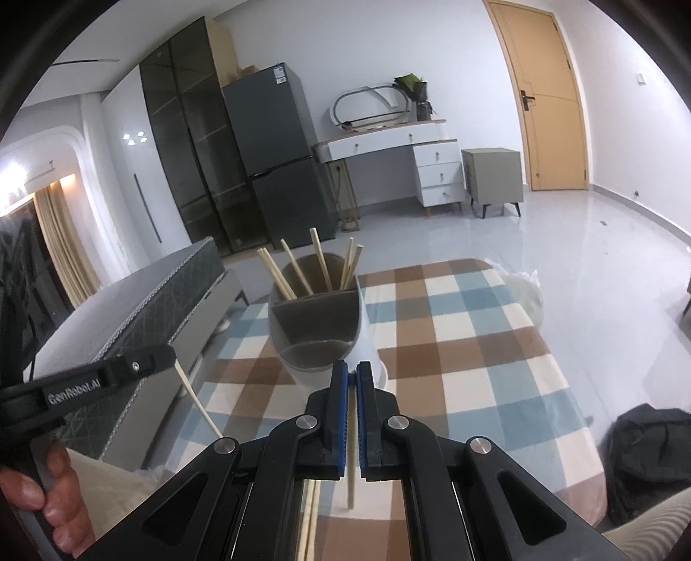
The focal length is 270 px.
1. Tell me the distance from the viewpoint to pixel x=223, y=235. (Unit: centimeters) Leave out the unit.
206.5
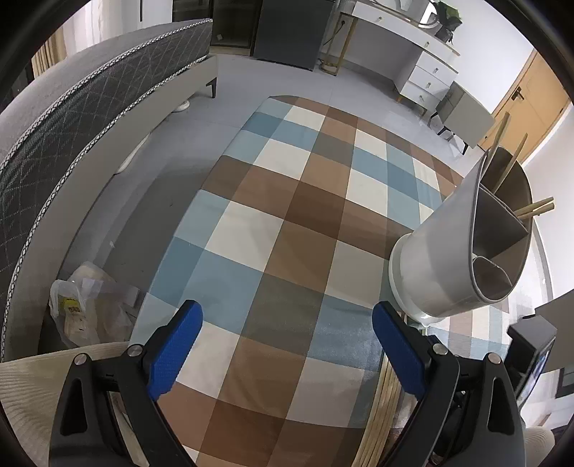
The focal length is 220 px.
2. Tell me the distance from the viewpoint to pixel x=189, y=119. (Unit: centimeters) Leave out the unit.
79.9
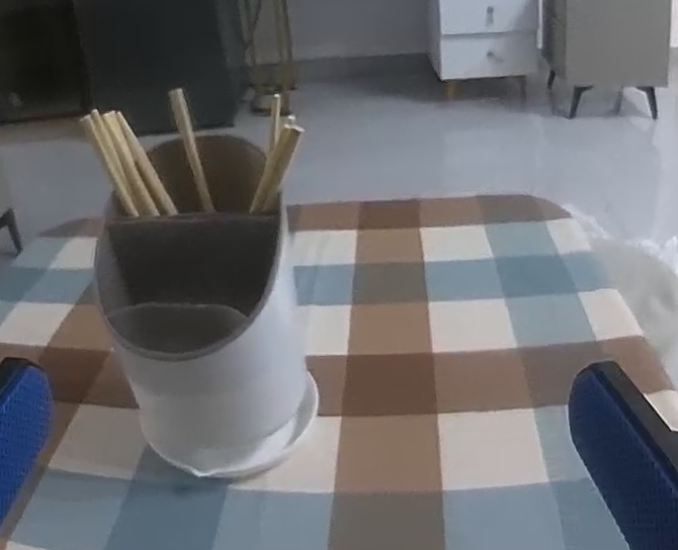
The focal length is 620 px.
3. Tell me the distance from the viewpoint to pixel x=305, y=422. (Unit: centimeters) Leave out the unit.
38.0
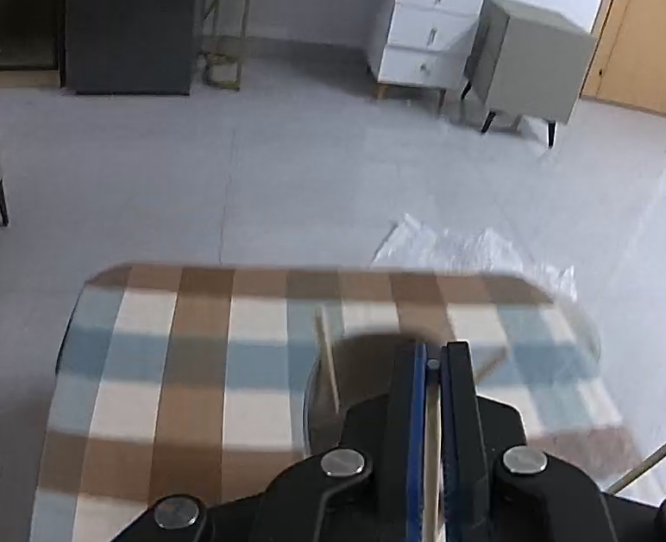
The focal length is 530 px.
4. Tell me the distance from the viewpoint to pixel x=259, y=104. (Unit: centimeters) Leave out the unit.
183.9
